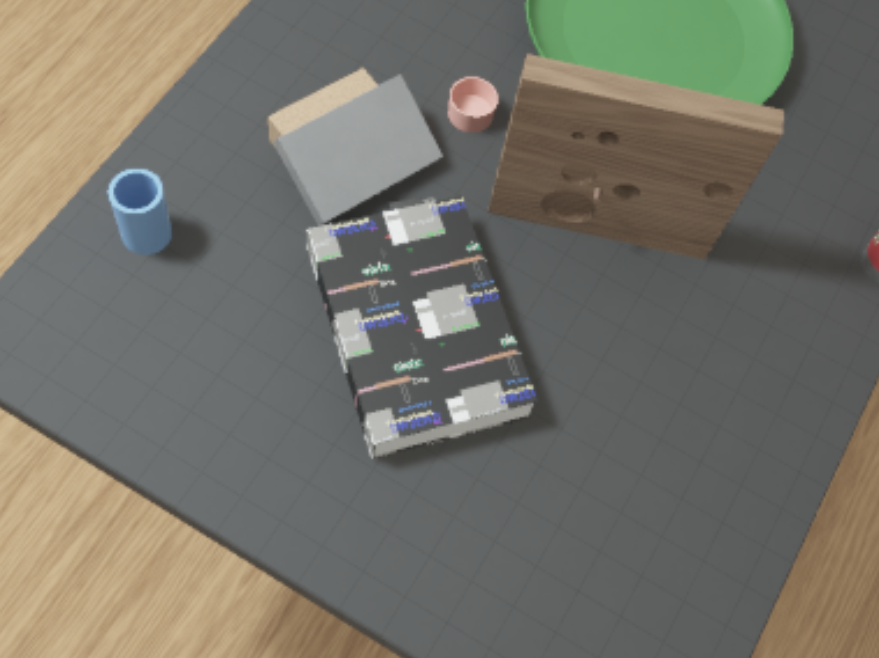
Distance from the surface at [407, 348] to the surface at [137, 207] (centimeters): 27.5
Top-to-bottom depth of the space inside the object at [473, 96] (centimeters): 2.3
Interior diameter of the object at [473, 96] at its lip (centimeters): 4.3
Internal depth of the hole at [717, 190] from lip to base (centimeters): 1.0
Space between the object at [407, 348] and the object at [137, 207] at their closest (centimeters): 12.1
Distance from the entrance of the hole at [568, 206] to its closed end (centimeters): 0.9
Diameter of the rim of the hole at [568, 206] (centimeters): 5.0
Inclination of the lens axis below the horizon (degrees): 63
